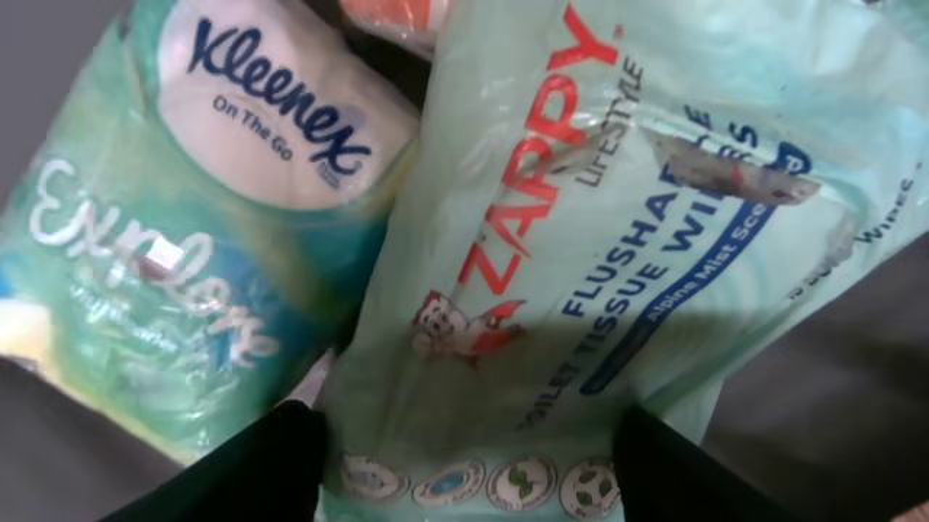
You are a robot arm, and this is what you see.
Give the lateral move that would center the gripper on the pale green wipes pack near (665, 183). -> 2.5 centimeters right.
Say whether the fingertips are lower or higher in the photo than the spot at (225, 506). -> Higher.
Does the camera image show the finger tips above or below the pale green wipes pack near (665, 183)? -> Below.
